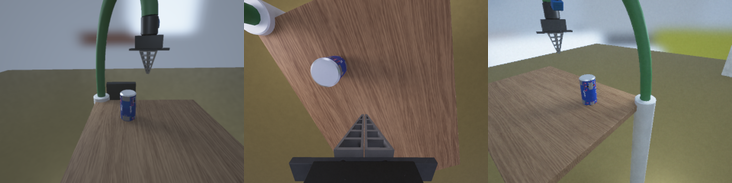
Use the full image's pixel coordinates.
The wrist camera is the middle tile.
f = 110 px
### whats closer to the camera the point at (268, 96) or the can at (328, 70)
That's the can at (328, 70).

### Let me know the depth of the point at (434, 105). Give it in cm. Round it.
41 cm from the camera.

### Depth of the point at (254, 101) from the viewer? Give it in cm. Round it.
Roughly 124 cm.

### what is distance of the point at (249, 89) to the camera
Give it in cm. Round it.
Maybe 119 cm.

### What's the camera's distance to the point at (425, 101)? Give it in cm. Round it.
41 cm from the camera.

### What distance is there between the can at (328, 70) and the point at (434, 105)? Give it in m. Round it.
Just about 0.40 m.

